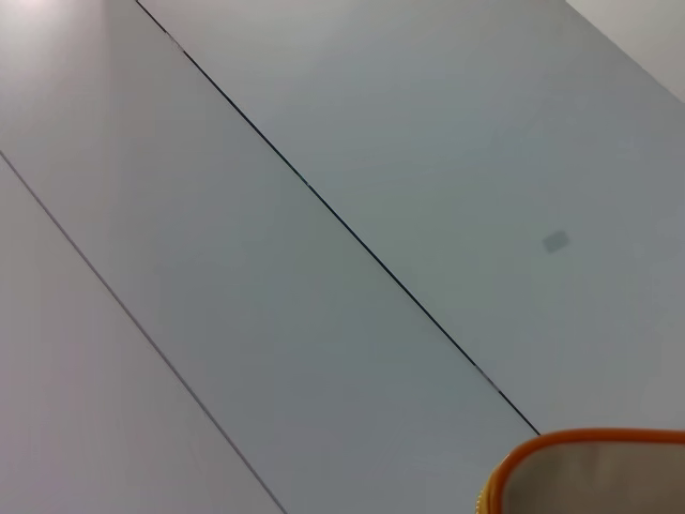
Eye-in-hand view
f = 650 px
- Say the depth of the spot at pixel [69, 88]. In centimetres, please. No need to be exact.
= 78
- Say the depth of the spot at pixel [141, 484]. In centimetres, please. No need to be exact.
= 50
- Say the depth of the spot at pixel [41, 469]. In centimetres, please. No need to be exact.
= 47
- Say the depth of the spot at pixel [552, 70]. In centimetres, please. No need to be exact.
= 74
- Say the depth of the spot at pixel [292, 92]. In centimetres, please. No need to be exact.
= 90
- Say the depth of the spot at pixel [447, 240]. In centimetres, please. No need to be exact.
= 85
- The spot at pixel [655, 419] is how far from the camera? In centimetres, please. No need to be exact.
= 77
